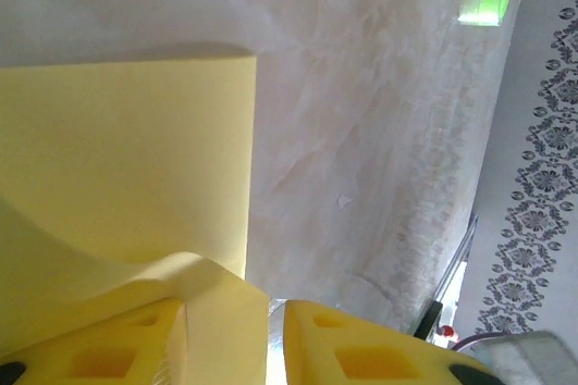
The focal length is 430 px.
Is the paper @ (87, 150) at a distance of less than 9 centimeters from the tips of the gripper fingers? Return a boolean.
True
